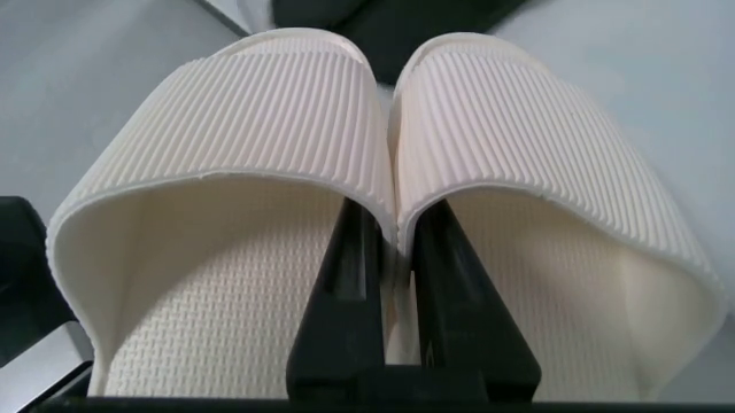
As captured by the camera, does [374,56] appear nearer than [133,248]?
No

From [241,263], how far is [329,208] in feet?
0.124

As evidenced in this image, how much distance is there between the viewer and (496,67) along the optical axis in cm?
14.7

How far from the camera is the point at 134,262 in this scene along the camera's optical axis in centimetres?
13.4

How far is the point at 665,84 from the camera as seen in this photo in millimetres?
248

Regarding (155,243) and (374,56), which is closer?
(155,243)

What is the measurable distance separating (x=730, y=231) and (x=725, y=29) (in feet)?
0.521

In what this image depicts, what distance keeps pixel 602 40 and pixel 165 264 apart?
1.015ft

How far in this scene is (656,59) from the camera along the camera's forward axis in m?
0.257

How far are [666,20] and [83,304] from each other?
1.252 feet

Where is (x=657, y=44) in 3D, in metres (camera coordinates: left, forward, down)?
(-0.207, 0.262, -0.115)

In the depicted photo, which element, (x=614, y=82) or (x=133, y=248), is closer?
(x=133, y=248)

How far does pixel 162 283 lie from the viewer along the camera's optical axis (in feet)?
0.422

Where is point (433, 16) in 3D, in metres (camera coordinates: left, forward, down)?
(-0.048, 0.264, -0.135)

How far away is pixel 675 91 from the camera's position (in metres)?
0.245

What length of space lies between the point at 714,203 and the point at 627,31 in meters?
0.137

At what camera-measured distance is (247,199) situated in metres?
0.143

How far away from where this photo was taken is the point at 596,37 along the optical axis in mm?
268

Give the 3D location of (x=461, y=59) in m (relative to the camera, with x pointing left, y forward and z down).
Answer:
(-0.039, 0.151, -0.060)

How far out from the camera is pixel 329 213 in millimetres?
145

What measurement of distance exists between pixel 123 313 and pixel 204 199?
47 millimetres
